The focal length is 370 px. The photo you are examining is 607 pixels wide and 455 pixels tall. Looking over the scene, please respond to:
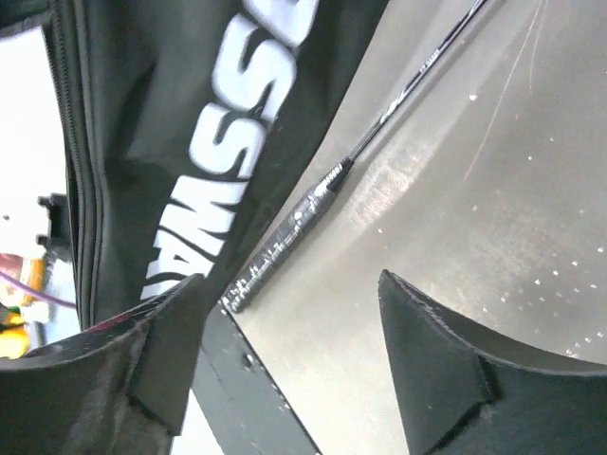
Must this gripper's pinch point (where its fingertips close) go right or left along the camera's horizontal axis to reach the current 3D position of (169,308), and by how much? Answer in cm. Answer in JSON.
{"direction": "left", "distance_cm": 3.4}

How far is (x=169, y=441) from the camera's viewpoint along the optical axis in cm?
10.6

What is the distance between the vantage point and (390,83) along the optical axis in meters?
0.324

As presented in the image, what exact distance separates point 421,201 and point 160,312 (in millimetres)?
242

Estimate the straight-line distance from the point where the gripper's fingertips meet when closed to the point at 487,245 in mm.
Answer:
175

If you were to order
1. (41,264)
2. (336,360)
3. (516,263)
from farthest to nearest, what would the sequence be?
(41,264) > (336,360) > (516,263)

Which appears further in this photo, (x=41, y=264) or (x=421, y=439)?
(x=41, y=264)

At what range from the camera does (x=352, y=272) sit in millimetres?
332

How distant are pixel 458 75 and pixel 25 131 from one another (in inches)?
28.17

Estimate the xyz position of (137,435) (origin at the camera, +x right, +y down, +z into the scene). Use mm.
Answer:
(-38, 47, 84)

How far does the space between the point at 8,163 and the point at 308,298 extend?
646 millimetres

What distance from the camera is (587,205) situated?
227mm

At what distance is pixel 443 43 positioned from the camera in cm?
28.9

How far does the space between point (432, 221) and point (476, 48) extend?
0.134m

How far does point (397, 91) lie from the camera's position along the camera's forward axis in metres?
0.319

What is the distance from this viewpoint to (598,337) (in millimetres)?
217

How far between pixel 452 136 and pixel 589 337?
162 mm

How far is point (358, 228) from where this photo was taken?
332 millimetres

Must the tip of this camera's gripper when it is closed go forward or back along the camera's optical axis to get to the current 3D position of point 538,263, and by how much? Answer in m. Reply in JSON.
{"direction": "forward", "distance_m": 0.092}

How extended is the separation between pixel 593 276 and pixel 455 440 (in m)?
0.201

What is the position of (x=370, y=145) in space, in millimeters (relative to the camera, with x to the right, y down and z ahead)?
(60, -76, 331)

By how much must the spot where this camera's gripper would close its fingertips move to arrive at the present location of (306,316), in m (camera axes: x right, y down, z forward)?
(0.007, 0.063, 0.211)

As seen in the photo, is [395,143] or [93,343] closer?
[93,343]

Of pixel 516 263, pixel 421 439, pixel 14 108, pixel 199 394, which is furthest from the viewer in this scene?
pixel 14 108

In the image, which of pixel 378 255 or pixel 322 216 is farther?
pixel 322 216

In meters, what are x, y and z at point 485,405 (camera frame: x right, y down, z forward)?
(0.034, 0.032, 0.068)

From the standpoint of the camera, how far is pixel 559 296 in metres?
0.232
